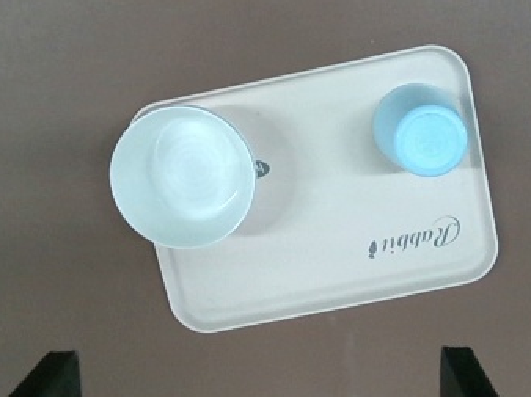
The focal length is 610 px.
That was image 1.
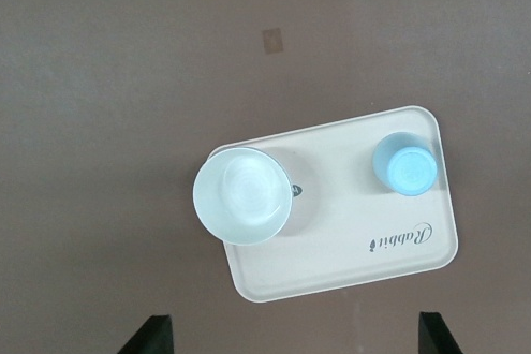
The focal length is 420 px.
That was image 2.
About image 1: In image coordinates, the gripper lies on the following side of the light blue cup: left.
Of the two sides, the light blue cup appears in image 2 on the right.
